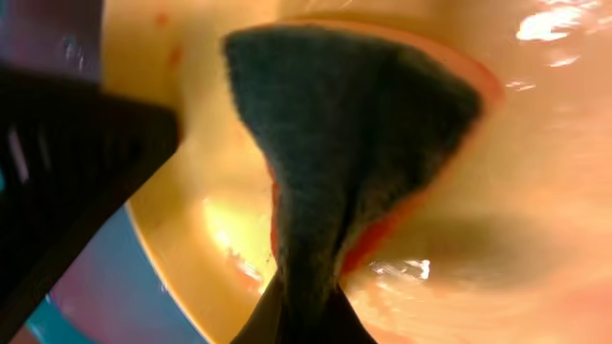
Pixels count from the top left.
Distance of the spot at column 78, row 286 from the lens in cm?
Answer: 18.5
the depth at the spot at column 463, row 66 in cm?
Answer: 7.0
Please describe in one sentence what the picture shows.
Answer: The picture is a close view of a dark, cloth-like item with reddish-orange edges against a pale yellow, curved-edged surface, with black parts at the left and bottom.
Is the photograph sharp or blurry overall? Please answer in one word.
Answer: Blurry
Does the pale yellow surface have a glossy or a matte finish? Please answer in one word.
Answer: Glossy
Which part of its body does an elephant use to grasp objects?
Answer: Its trunk
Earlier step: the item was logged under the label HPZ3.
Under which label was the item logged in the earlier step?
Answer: The item was logged under the label HPZ3.
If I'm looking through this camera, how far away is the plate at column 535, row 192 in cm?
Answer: 7.6
